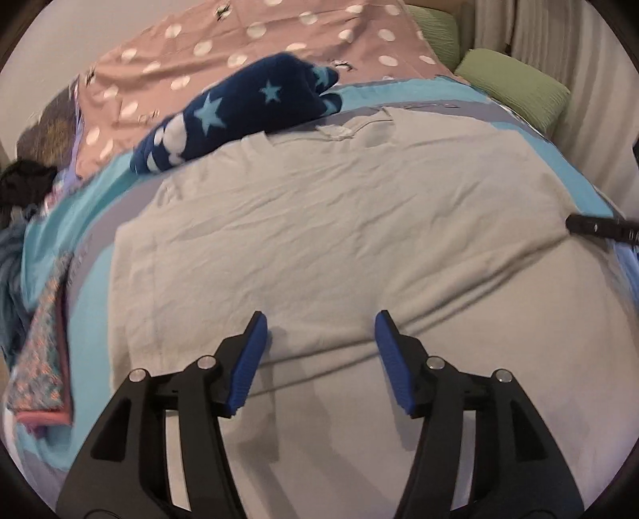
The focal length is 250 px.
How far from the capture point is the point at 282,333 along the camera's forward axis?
0.119 m

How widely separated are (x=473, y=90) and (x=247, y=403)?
0.855 m

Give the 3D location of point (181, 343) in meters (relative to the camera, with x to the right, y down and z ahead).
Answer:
(-0.078, 0.052, 0.118)

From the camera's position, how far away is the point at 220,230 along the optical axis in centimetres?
16.7

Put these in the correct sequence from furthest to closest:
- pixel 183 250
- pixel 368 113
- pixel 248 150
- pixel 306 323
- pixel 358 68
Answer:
pixel 358 68
pixel 368 113
pixel 248 150
pixel 183 250
pixel 306 323

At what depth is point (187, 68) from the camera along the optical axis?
556 millimetres

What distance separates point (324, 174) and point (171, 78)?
0.806m

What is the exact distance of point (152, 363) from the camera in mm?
110

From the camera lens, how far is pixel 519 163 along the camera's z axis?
193mm

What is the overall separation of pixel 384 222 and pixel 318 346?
8.9 cm

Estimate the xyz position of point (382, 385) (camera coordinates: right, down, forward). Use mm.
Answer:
(30, 61, 99)

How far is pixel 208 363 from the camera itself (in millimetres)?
72

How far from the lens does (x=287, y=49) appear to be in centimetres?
60.6

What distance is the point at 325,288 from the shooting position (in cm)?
13.3

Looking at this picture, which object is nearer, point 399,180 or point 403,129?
point 399,180

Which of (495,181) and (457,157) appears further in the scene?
(457,157)

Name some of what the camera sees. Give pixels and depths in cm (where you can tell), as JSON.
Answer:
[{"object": "pale grey garment", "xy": [331, 223], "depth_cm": 16.1}, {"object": "pink polka-dot bedding", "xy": [248, 43]}]

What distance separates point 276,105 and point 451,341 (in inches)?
10.99
